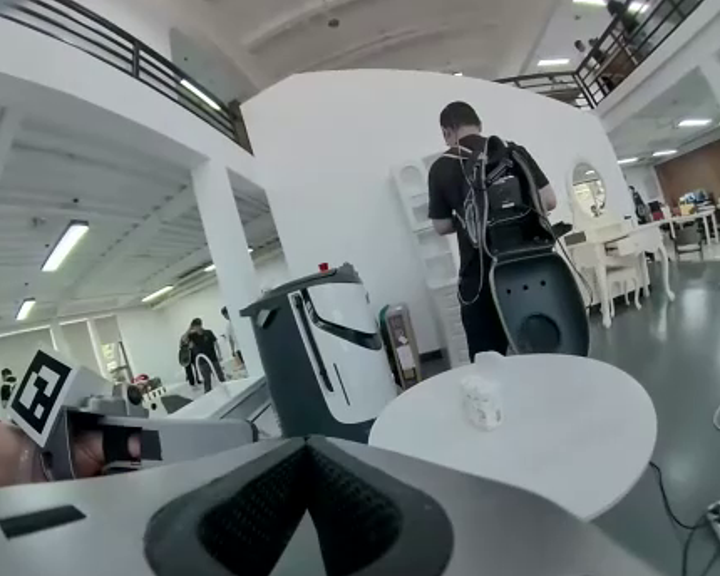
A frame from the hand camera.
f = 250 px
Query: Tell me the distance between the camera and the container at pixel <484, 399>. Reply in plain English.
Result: Approximately 1.2 feet.
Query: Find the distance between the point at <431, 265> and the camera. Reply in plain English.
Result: It's about 8.1 feet away.
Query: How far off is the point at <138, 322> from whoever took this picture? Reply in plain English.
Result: Roughly 15.7 feet.
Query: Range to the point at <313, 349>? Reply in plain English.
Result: The camera is 4.3 feet from the point at <313, 349>.
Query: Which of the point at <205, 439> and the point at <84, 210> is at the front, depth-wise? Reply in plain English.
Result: The point at <205, 439>, it seems.
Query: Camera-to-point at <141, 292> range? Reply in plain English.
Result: Around 14.2 feet.
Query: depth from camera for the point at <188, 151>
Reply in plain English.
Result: Roughly 5.4 feet.
